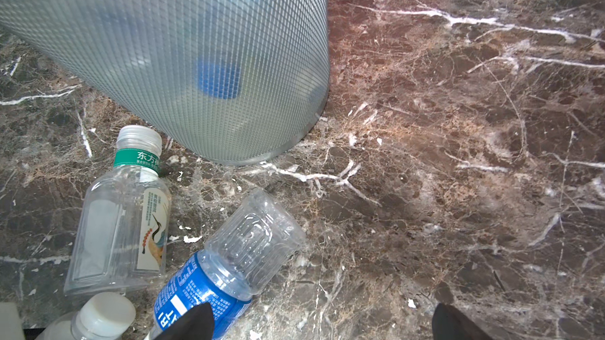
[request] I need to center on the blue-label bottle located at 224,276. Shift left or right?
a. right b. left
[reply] b
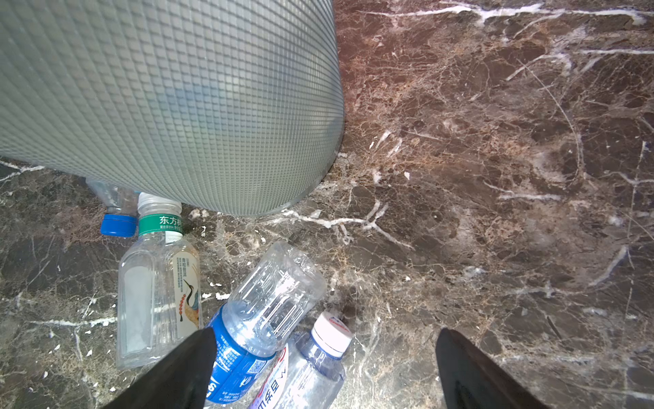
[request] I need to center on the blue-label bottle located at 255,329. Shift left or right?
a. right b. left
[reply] b
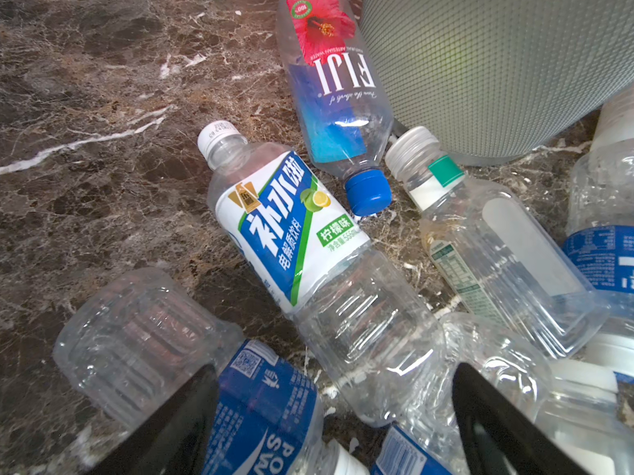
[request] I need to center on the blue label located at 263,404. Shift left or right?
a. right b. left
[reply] b
